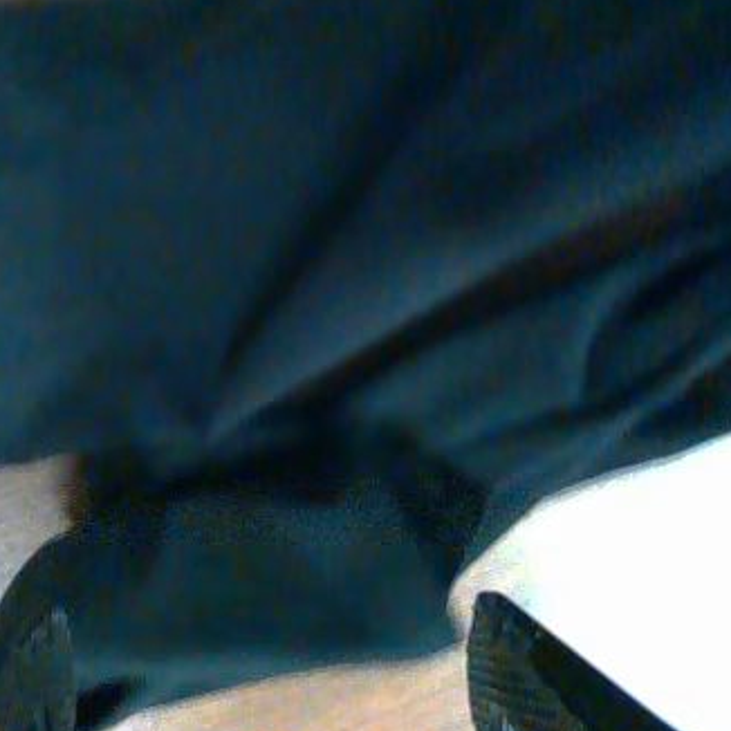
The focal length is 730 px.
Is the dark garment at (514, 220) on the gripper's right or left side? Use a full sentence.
From the hand's current position, the dark garment at (514, 220) is to the right.
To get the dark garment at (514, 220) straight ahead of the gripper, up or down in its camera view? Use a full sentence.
Aiming the end effector at the dark garment at (514, 220) requires, in the camera image, a move up.
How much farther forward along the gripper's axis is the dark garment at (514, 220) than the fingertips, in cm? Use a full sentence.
Moving straight along its axis, the tool tip reaches the level of the dark garment at (514, 220) after 15cm.
